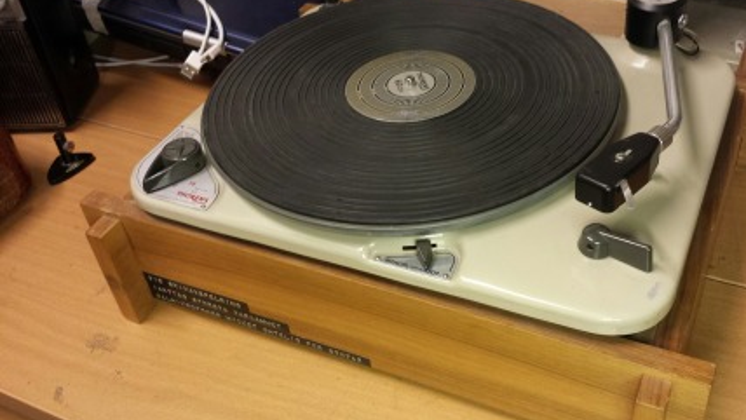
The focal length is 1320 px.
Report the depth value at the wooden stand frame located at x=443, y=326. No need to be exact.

0.82 metres.

